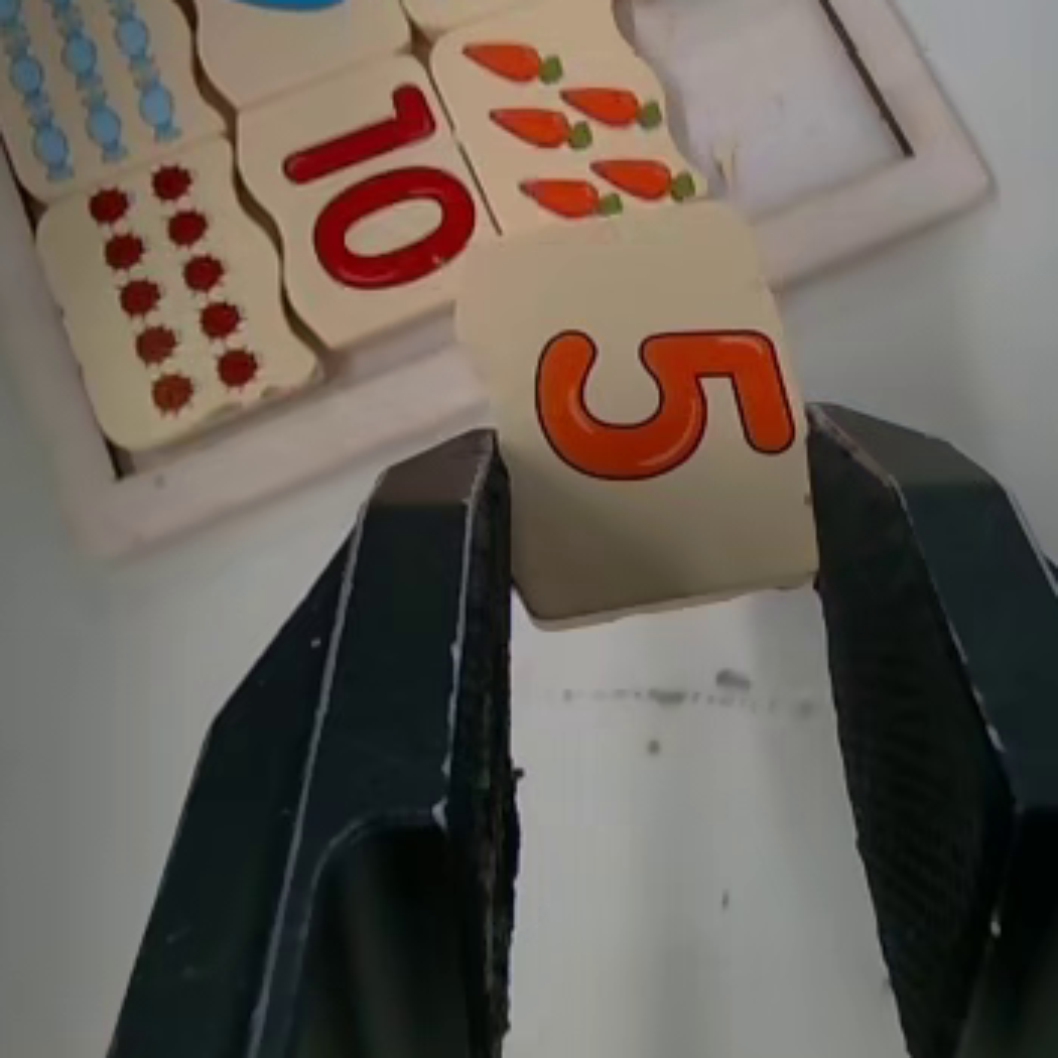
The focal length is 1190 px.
Query: Is the tile too wide for a parallel gripper with a 5cm stroke?
(A) Yes
(B) No
Result: (B)
Query: Suppose the tile doesn't move. Would the pale wooden puzzle board at <757, 43> have to travel farther from the camera or closer to the camera to reach it?
(A) closer
(B) farther
Result: (A)
Query: Measured from the pale wooden puzzle board at <757, 43>, is the tile up or down in the camera frame?
(A) up
(B) down
Result: (B)
